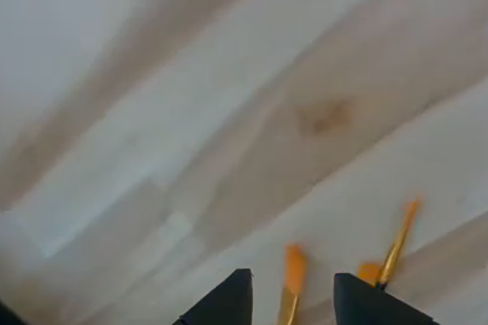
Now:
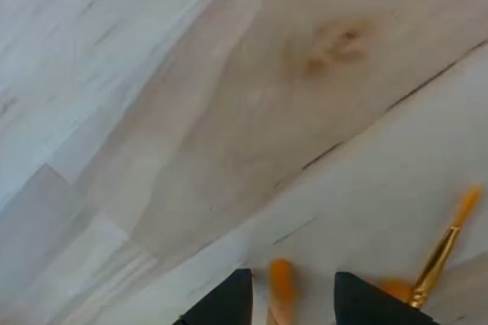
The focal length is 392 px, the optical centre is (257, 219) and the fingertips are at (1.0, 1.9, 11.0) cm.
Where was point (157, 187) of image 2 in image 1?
[216, 194]
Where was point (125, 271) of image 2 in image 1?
[187, 254]
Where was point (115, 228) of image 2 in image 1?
[185, 221]
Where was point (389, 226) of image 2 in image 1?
[363, 225]
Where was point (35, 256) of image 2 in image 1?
[126, 241]
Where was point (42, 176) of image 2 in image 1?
[143, 184]
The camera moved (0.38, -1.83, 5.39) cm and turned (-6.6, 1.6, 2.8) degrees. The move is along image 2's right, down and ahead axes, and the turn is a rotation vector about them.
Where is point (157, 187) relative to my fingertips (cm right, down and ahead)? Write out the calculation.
Match in image 1: (216, 194)
Lens distortion: small
With the camera's turn undone = (216, 194) rotated by (6.6, -1.6, -2.8) degrees = (202, 150)
Disparity in x = 202 - 157 = 45 px
Pixels from centre = 202 - 257 = -55 px
Depth = (focal length * move right - pixels from centre * move ahead) / disparity = (392 * 0.38 - (-55) * 5.39) / 45 = (148.96 - (-296.45)) / 45 = 445.41 / 45 = 9.9 cm
Right of the camera = (x - centre x) * depth / focal length = (157 - 257) * 9.9 / 392 = -2.5 cm
Down from the camera = (y - centre y) * depth / focal length = (187 - 219) * 9.9 / 392 = -0.8 cm
From the fingertips = (right, down, depth) - fingertips = (-2.5, -0.8, 9.9) - (1.0, 1.9, 11.0) = (-3.5, -2.7, -1.1) cm
Is that point where the fingertips would close? no
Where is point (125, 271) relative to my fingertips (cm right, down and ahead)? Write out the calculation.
Match in image 1: (187, 254)
Lens distortion: small
With the camera's turn undone = (187, 254) rotated by (6.6, -1.6, -2.8) degrees = (177, 212)
Disparity in y = 212 - 271 = -59 px
Pixels from centre = 212 - 219 = -7 px
Depth = (focal length * move down - pixels from centre * move ahead) / disparity = (392 * (-1.83) - (-7) * 5.39) / (-59) = (-717.36 - (-37.73)) / (-59) = -679.63 / (-59) = 11.5 cm
Right of the camera = (x - centre x) * depth / focal length = (125 - 257) * 11.5 / 392 = -3.9 cm
Down from the camera = (y - centre y) * depth / focal length = (271 - 219) * 11.5 / 392 = 1.5 cm
From the fingertips = (right, down, depth) - fingertips = (-3.9, 1.5, 11.5) - (1.0, 1.9, 11.0) = (-4.9, -0.4, 0.5) cm
Is that point where the fingertips would close? maybe
